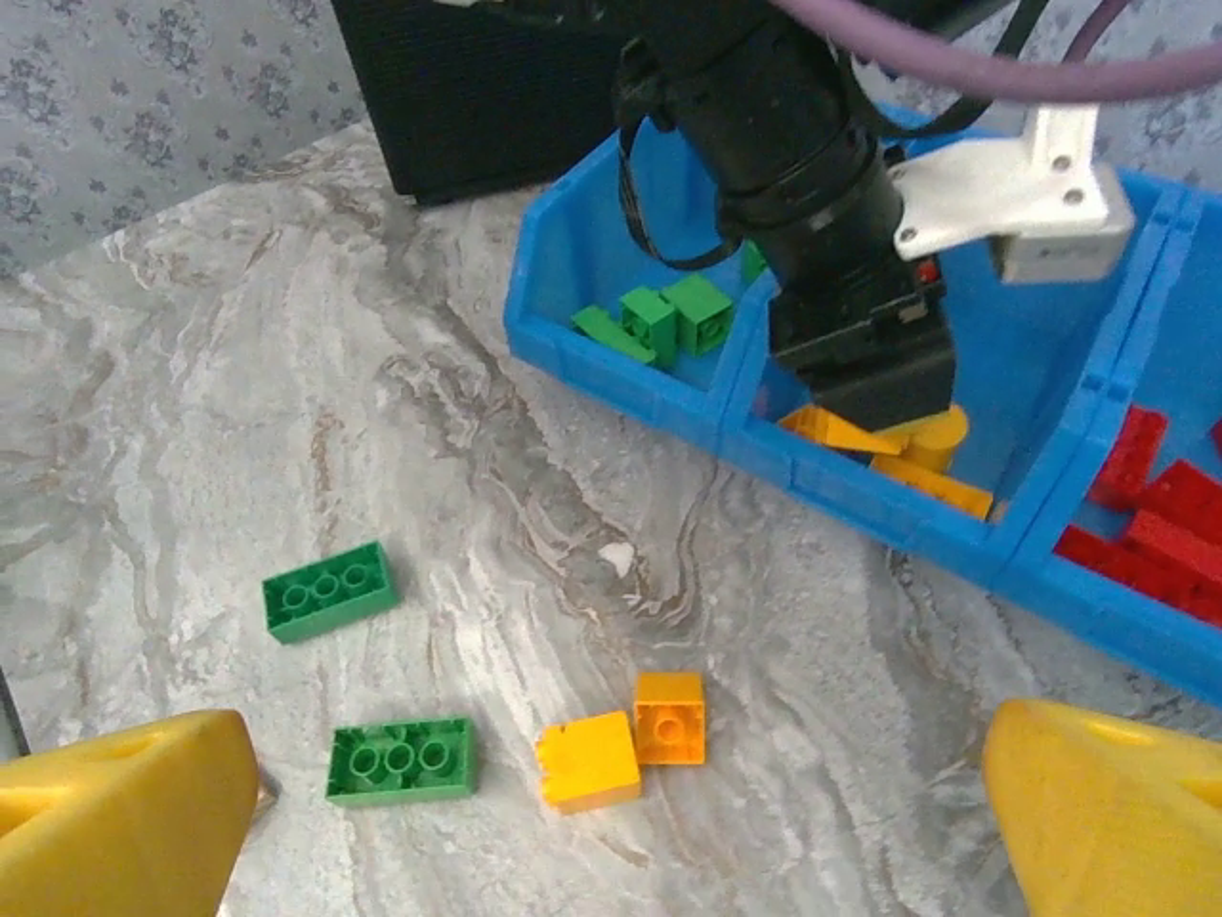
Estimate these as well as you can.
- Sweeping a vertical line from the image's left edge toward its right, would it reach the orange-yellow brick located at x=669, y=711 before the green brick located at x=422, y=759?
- No
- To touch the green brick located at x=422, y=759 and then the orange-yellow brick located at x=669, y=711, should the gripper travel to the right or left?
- Right
